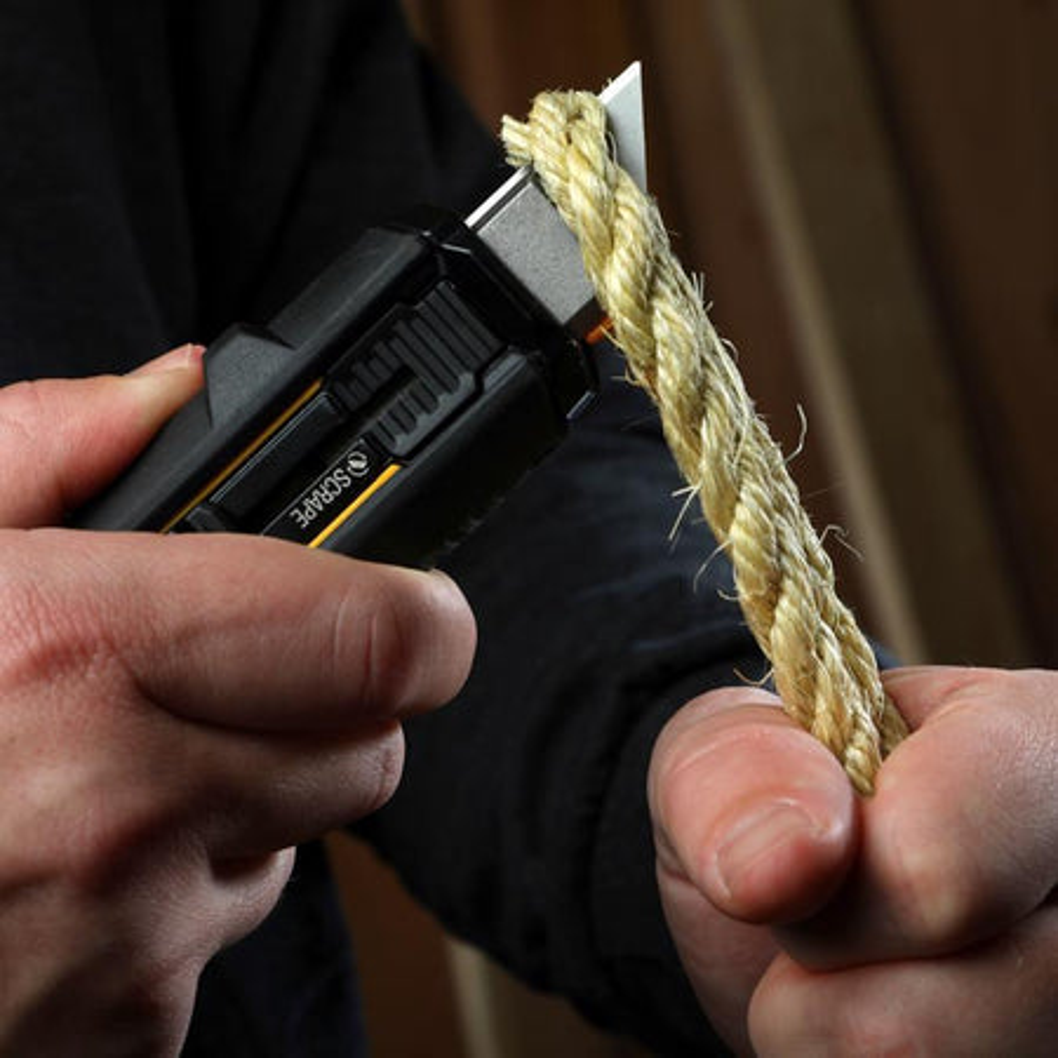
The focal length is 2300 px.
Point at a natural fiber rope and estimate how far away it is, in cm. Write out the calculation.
Location: (711, 431)
Edges: (546, 92), (871, 788)
Apparent size = sqrt((871 - 546)**2 + (788 - 92)**2) = 768 px
True size ~ 10.8 cm
Distance from the camera = focal length * true size / apparent size = 2300 * 10.8 / 768 = 32.3 cm
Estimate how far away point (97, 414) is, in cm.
34.4
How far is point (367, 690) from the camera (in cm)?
32.5
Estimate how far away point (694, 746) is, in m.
0.323
